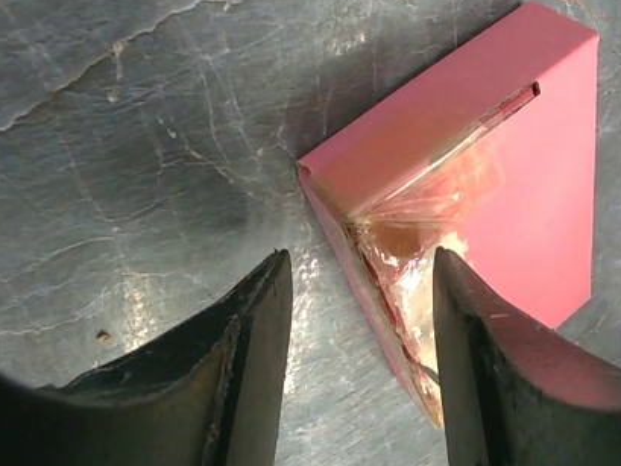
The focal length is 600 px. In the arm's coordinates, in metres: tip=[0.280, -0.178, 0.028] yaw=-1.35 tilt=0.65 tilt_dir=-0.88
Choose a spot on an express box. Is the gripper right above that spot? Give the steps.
Express box: at (518, 164)
Where the gripper would land: (359, 265)
Gap right in the picture ~ 0.046 m
Gap up in the picture ~ 0.017 m
Picture right, in the arm's axes = (cos(yaw), sin(yaw)) = (cos(-1.35), sin(-1.35)) = (0.219, -0.976)
Picture up, in the arm's axes = (-sin(yaw), cos(yaw)) = (0.976, 0.219)
Move = gap right * picture right + gap up * picture up = 0.046 * (0.219, -0.976) + 0.017 * (0.976, 0.219) = (0.027, -0.041) m
Goal = tip + move = (0.280, -0.178) + (0.027, -0.041) = (0.307, -0.219) m
Distance to move = sqrt(0.027**2 + (-0.041)**2) = 0.049 m
Lined up (within 0.02 m)? 0.049 >= 0.02, so no
